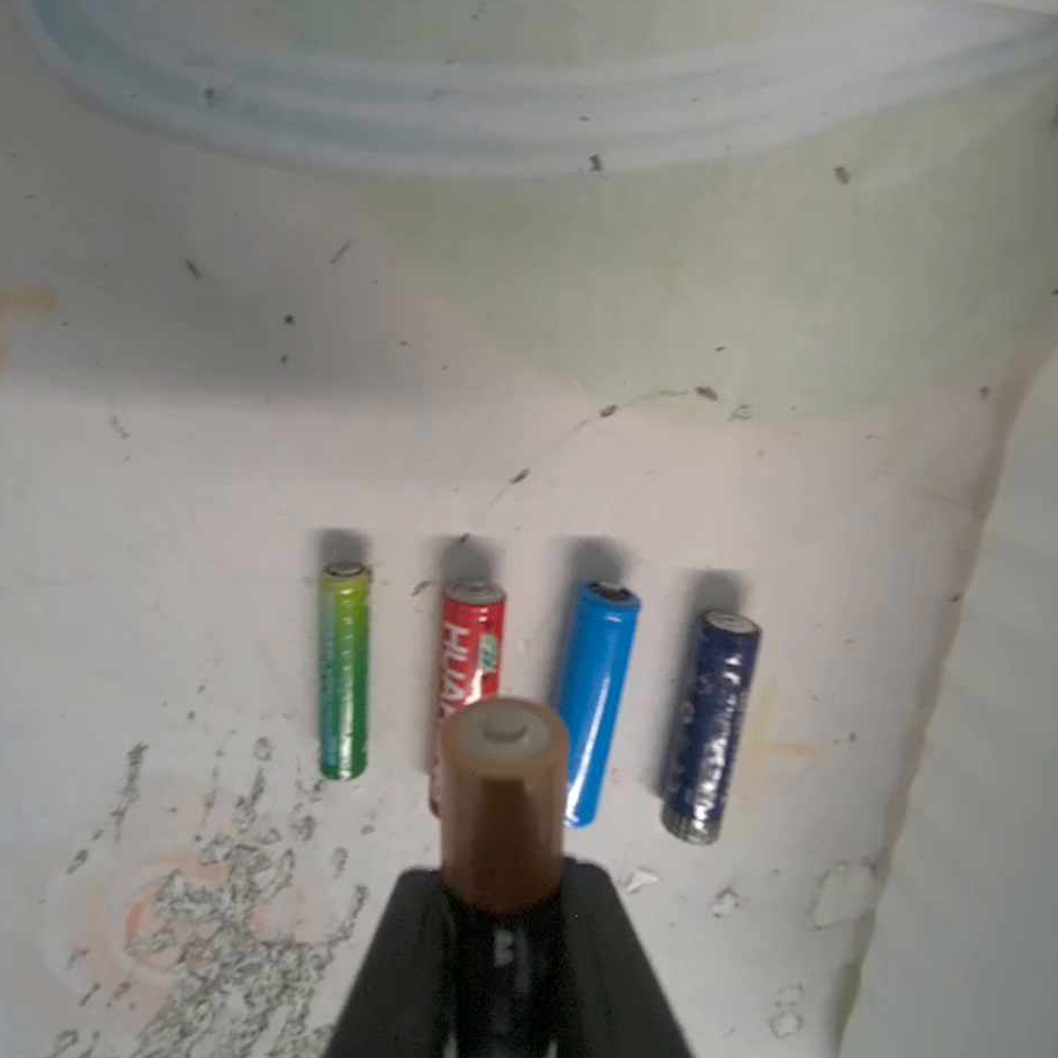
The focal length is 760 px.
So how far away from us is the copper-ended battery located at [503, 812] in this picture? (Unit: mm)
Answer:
I'd estimate 80 millimeters.
